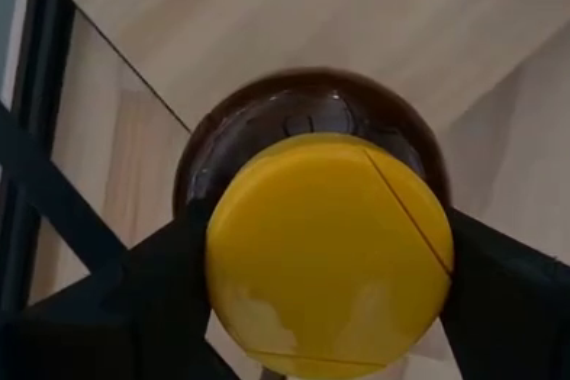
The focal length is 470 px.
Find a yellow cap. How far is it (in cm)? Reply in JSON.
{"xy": [331, 237], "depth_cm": 8.0}
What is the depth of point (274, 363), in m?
0.084
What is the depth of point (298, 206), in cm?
7.9
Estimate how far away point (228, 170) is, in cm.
10.6
